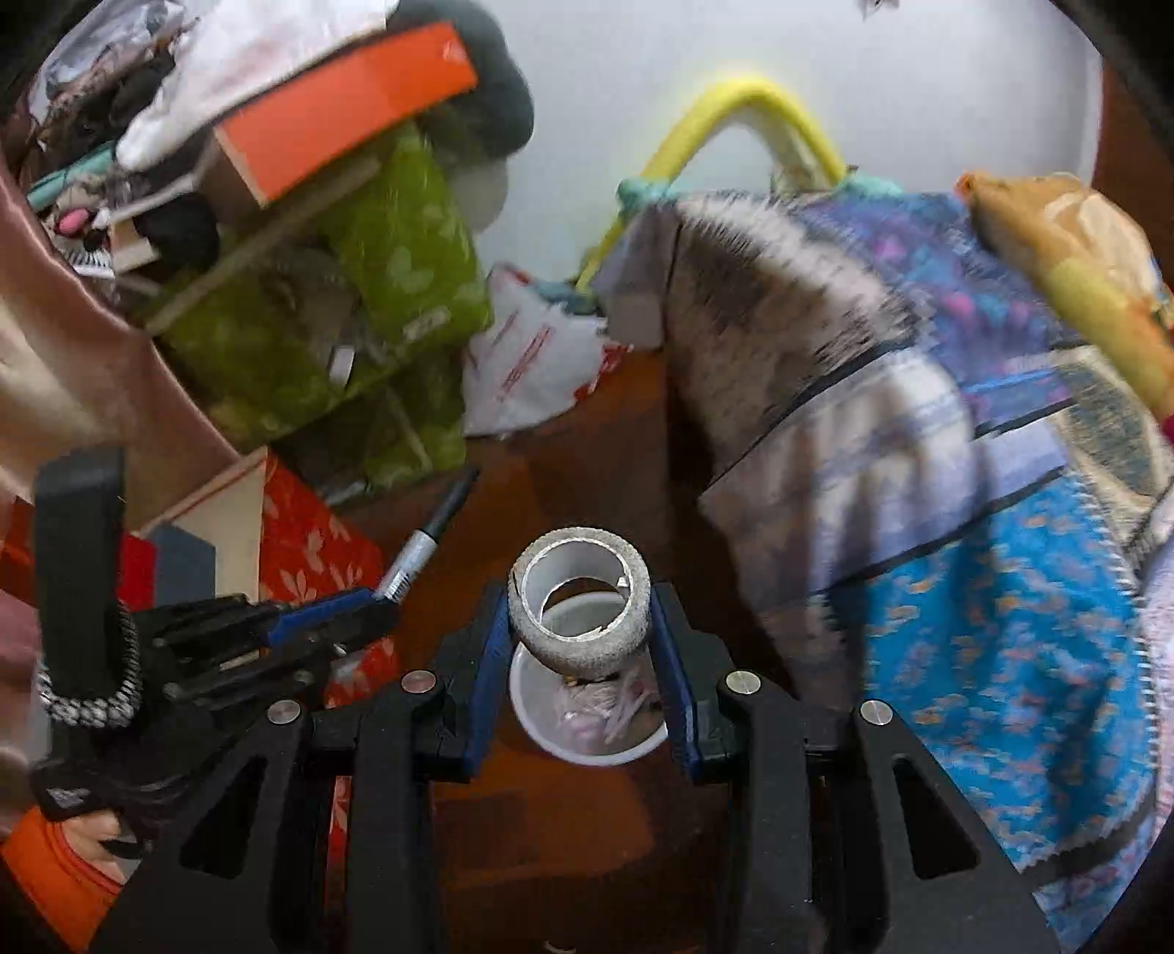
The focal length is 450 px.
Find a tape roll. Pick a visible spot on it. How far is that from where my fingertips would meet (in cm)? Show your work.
Where the fingertips would meet: pixel (576, 611), depth ≈ 12.9 cm
Tape roll: pixel (569, 555), depth ≈ 12.2 cm
Forward = object depth - fingertip depth = 12.2 - 12.9 = -0.7 cm
Right of the fingertips ≈ -0.2 cm
Down from the fingertips ≈ -1.8 cm
Total distance = sqrt(forward^2 + right^2 + down^2) = sqrt((-0.7)^2 + (-0.2)^2 + (-1.8)^2) = 1.9 cm
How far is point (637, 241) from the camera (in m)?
0.401
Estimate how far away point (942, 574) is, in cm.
18.8
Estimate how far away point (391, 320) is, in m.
0.484
